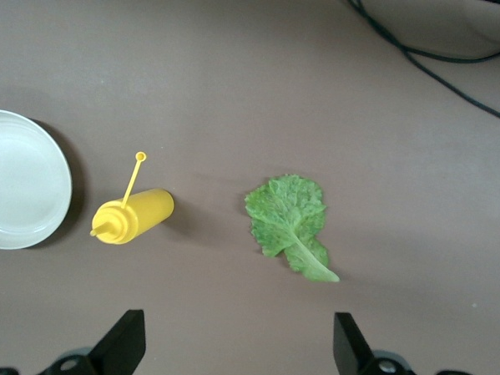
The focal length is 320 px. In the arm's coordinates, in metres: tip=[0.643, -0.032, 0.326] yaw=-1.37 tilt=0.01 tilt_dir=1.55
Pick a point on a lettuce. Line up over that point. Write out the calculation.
Lettuce: at (288, 220)
Spot straight below the gripper: (256, 220)
Error right in the picture ≈ 0.045 m
Error up in the picture ≈ -0.002 m
Picture right, in the arm's axes = (cos(yaw), sin(yaw)) = (cos(-1.37), sin(-1.37)) = (0.199, -0.980)
Picture up, in the arm's axes = (-sin(yaw), cos(yaw)) = (0.980, 0.199)
Move = error right · picture right + error up · picture up = 0.045 · (0.199, -0.980) + (-0.002) · (0.980, 0.199) = (0.007, -0.044) m
Goal = tip + move = (0.643, -0.032) + (0.007, -0.044) = (0.650, -0.076) m
Distance to move = √(0.007² + (-0.044)²) = 0.045 m
Lined up before the move (within 0.02 m)? 0.045 ≥ 0.02, so no
